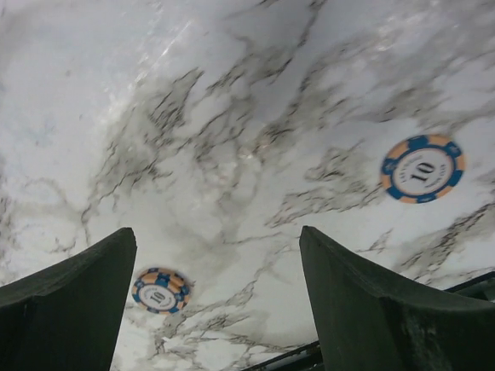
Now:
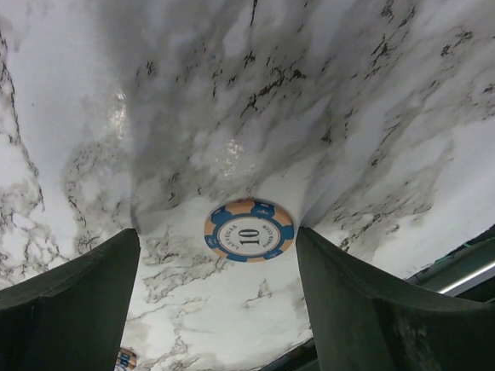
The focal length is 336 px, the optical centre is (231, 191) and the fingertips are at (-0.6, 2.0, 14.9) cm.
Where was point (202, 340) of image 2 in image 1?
[271, 292]
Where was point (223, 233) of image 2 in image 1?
[404, 162]
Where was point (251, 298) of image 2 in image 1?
[362, 249]
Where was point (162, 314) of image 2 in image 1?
[265, 244]
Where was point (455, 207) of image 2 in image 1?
out of view
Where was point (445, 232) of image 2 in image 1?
out of view
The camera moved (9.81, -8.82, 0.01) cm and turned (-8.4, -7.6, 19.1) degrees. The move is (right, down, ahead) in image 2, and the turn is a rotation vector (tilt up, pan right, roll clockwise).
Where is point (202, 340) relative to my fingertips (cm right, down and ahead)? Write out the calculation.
In image 1: (271, 292)
Lens distortion: small
With the camera's turn undone = (271, 292) rotated by (8.4, 7.6, -19.1) degrees = (338, 217)
Disparity in x = 338 - 202 = 136 px
Pixels from centre = 338 - 231 = 107 px
Depth = (focal length * move right - pixels from centre * move ahead) / disparity = (336 * 9.81 - 107 * 0.01) / 136 = (3296.16 - 1.07) / 136 = 3295.09 / 136 = 24.2 cm
Right of the camera = (x - centre x) * depth / focal length = (202 - 231) * 24.2 / 336 = -2.1 cm
Down from the camera = (y - centre y) * depth / focal length = (340 - 191) * 24.2 / 336 = 10.7 cm
Offset = (right, down, depth) - fingertips = (-2.1, 10.7, 24.2) - (-0.6, 2.0, 14.9) = (-1.5, 8.7, 9.3) cm
Between the fingers? no
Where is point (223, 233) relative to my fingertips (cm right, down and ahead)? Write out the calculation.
In image 1: (404, 162)
Lens distortion: small
With the camera's turn undone = (404, 162) rotated by (8.4, 7.6, -19.1) degrees = (442, 37)
Disparity in x = 442 - 223 = 219 px
Pixels from centre = 442 - 231 = 211 px
Depth = (focal length * move right - pixels from centre * move ahead) / disparity = (336 * 9.81 - 211 * 0.01) / 219 = (3296.16 - 2.11) / 219 = 3294.05 / 219 = 15.0 cm
Right of the camera = (x - centre x) * depth / focal length = (223 - 231) * 15.0 / 336 = -0.4 cm
Down from the camera = (y - centre y) * depth / focal length = (233 - 191) * 15.0 / 336 = 1.9 cm
Offset = (right, down, depth) - fingertips = (-0.4, 1.9, 15.0) - (-0.6, 2.0, 14.9) = (0.2, -0.1, 0.1) cm
Between the fingers? yes
